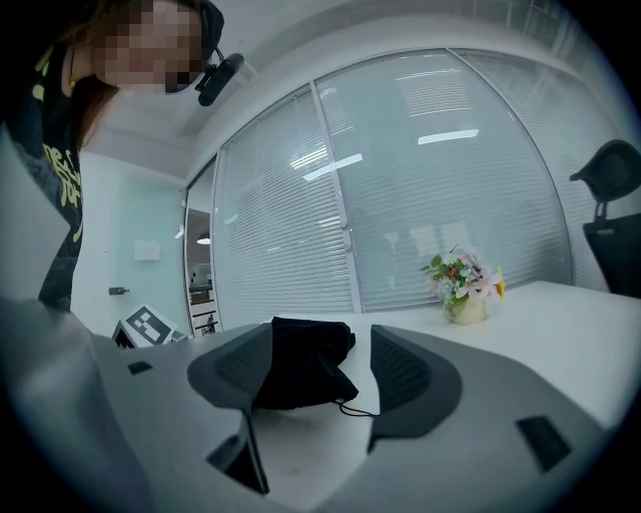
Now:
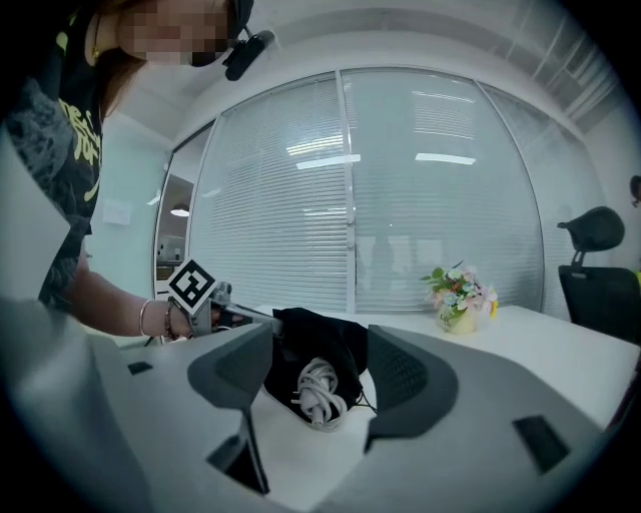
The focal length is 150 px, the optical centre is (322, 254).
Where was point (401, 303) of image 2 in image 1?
[409, 297]
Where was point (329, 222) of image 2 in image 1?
[327, 229]
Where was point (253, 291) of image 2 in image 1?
[271, 302]
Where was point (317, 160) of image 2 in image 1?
[308, 174]
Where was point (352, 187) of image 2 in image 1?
[341, 192]
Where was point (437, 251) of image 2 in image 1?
[444, 237]
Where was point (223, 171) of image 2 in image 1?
[233, 200]
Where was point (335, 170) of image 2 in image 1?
[324, 180]
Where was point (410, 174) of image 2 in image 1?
[397, 165]
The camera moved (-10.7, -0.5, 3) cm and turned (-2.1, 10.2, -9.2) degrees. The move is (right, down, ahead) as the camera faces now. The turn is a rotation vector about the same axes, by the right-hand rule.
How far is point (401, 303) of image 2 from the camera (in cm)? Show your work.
Match in image 1: (409, 297)
Lens distortion: too large to triangulate
Depth by eye ≈ 54.8 cm
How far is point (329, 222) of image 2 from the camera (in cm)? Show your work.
Match in image 1: (327, 229)
Lens distortion: small
Corrected for the turn = (327, 229) rotated by (2.1, -10.2, 9.2) degrees = (305, 222)
Shift in x = 305 − 329 = -24 px
Pixels from centre = 305 − 322 = -17 px
Depth = (focal length × move right − pixels from centre × move ahead) ÷ shift = (150 × (-10.7) − (-17) × 3) ÷ (-24) = (-1605 − (-51)) ÷ (-24) = -1554 ÷ (-24) = 64.8 cm
